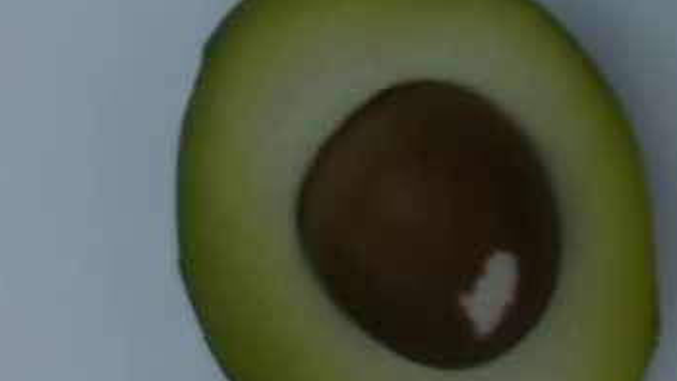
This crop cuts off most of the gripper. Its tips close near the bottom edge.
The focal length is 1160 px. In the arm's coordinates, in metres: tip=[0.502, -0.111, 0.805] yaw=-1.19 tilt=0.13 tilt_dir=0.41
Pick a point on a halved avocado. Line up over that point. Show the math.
Halved avocado: pixel (414, 233)
Spot straight below the gripper: (401, 230)
Offset right in the image ~ 0.002 m
Offset up in the image ~ 0.000 m
Image right, in the arm's axes = (cos(yaw), sin(yaw)) = (cos(-1.19), sin(-1.19)) = (0.372, -0.928)
Image up, in the arm's axes = (-sin(yaw), cos(yaw)) = (0.928, 0.372)
Move = offset right * image right + offset up * image up = 0.002 * (0.372, -0.928) + 0.000 * (0.928, 0.372) = (0.001, -0.002) m
Target = tip + move = (0.502, -0.111) + (0.001, -0.002) = (0.503, -0.113) m
Distance to move = sqrt(0.001**2 + (-0.002)**2) = 0.002 m
Lined up before moving (within 0.02 m)? 0.002 < 0.02, so yes
